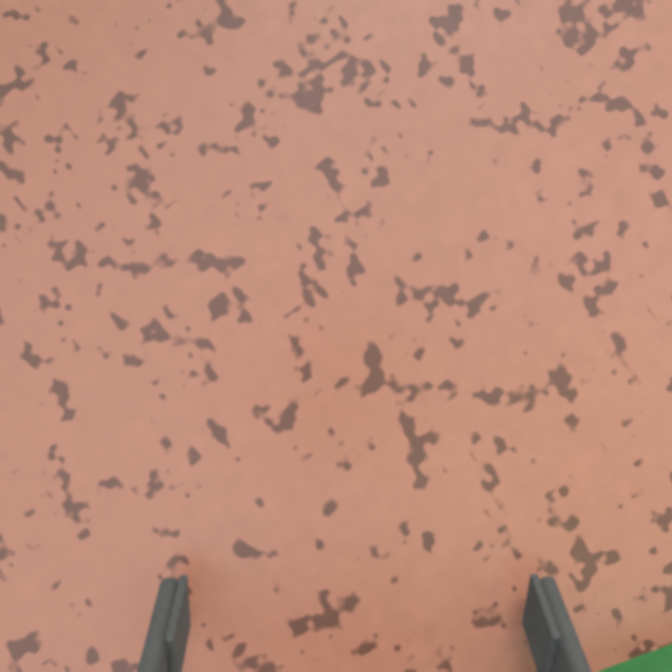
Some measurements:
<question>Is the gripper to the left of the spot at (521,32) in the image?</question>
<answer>yes</answer>
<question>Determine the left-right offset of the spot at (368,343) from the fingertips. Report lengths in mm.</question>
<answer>3 mm to the right</answer>
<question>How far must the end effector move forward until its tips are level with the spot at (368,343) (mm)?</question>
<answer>26 mm</answer>
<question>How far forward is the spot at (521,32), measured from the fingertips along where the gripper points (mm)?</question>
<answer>54 mm</answer>
